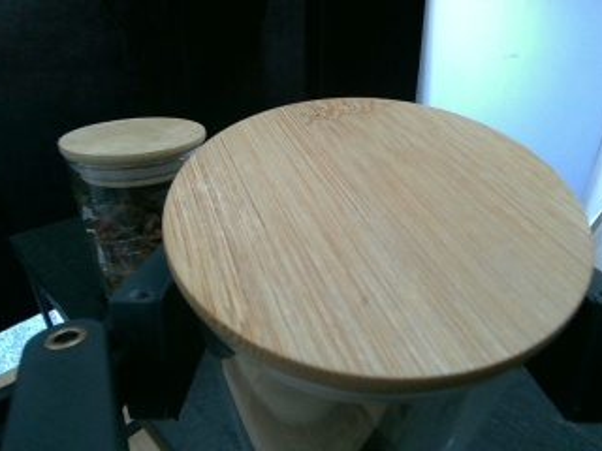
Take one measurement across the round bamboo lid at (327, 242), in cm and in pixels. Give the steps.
True span ≈ 7.0 cm
Endpoints: (165, 230), (589, 263)
Span in pixels = √((589 - 165)² + (263 - 230)²) = 425 px
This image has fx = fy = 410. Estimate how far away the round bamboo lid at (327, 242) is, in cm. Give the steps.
Depth = focal length · true span / span in pixels = 410 · 7.0 / 425 = 6.8 cm
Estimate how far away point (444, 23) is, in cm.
158.1
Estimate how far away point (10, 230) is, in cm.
104.4
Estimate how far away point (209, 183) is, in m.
0.079
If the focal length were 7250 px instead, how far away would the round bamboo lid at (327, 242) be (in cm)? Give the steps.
Depth = focal length · true span / span in pixels = 7250 · 7.0 / 425 = 119.4 cm
